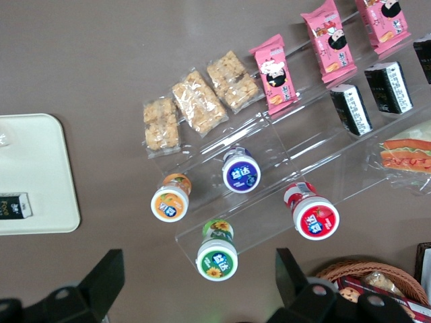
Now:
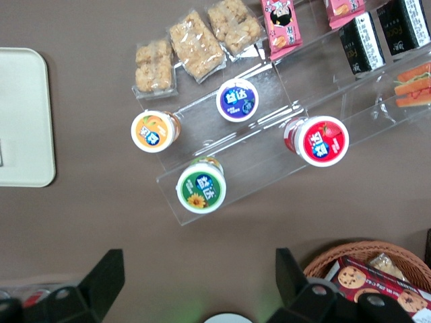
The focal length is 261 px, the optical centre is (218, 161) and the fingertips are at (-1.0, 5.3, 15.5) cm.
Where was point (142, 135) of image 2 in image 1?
[161, 209]
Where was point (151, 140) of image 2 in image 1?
[169, 212]
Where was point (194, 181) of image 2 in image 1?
[211, 258]
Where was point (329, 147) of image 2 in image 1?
[322, 225]
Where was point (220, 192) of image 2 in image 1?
[233, 264]
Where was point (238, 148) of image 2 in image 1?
[244, 210]
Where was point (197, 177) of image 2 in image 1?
[213, 255]
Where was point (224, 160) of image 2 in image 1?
[233, 221]
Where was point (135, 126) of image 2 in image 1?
[154, 202]
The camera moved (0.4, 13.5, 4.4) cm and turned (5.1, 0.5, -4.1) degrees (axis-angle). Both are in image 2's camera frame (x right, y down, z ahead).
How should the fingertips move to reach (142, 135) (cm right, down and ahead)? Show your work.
Same point in image 1: (161, 209)
Lens distortion: small
With the camera's turn undone = (161, 209) rotated by (-5.1, -0.5, 4.1) degrees = (153, 229)
Parallax in y = 229 - 135 = 94 px
Pixels from centre = 229 - 161 = 68 px
Depth = (focal length * move down - pixels from centre * move ahead) / parallax = (261 * 13.5 - 68 * 4.4) / 94 = (3523.5 - 299.2) / 94 = 3224.3 / 94 = 34.3 cm
Right of the camera = (x - centre x) * depth / focal length = (142 - 218) * 34.3 / 261 = -10.0 cm
Down from the camera = (y - centre y) * depth / focal length = (135 - 161) * 34.3 / 261 = -3.4 cm
From the fingertips = (right, down, depth) - fingertips = (-10.0, -3.4, 34.3) - (-1.0, 5.3, 15.5) = (-9.0, -8.7, 18.8) cm
Would the fingertips close on that exact spot? no
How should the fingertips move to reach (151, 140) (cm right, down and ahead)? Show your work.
Same point in image 1: (169, 212)
Lens distortion: small
With the camera's turn undone = (169, 212) rotated by (-5.1, -0.5, 4.1) degrees = (161, 233)
Parallax in y = 233 - 140 = 93 px
Pixels from centre = 233 - 161 = 72 px
Depth = (focal length * move down - pixels from centre * move ahead) / parallax = (261 * 13.5 - 72 * 4.4) / 93 = (3523.5 - 316.8) / 93 = 3206.7 / 93 = 34.5 cm
Right of the camera = (x - centre x) * depth / focal length = (151 - 218) * 34.5 / 261 = -8.9 cm
Down from the camera = (y - centre y) * depth / focal length = (140 - 161) * 34.5 / 261 = -2.8 cm
From the fingertips = (right, down, depth) - fingertips = (-8.9, -2.8, 34.5) - (-1.0, 5.3, 15.5) = (-7.9, -8.1, 19.0) cm
Would the fingertips close on that exact spot? no
